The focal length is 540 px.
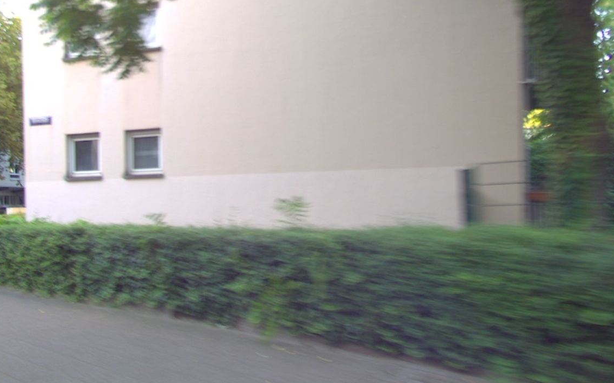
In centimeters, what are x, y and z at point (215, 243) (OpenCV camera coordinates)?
(-103, 57, 604)

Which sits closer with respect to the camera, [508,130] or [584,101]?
[584,101]

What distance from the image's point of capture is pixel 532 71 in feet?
34.1

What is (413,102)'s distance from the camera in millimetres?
10514

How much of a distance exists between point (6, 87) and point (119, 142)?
16.0 metres

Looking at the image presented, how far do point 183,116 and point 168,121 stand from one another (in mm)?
379

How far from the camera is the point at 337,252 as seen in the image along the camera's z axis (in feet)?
16.4

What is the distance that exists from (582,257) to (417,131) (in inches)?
263

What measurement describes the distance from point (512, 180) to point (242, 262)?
6.25 metres

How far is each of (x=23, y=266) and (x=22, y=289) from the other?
0.48m

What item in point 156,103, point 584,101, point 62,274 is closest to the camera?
point 584,101

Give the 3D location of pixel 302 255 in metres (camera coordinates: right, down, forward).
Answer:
(-0.05, 0.59, 5.20)

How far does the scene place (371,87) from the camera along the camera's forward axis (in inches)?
422

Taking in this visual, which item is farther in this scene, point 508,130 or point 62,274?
point 508,130

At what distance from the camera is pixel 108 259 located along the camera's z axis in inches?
282

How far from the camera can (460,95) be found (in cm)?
1034

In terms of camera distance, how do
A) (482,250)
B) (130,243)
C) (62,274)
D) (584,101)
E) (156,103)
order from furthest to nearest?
(156,103) → (62,274) → (130,243) → (584,101) → (482,250)

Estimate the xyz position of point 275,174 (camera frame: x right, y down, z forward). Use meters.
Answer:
(-0.65, -0.33, 11.11)

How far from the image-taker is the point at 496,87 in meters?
10.2

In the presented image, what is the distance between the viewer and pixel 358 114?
35.2 feet

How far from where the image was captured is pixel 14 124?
23511 millimetres

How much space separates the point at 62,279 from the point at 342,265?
5092 millimetres

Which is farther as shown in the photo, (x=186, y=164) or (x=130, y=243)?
(x=186, y=164)
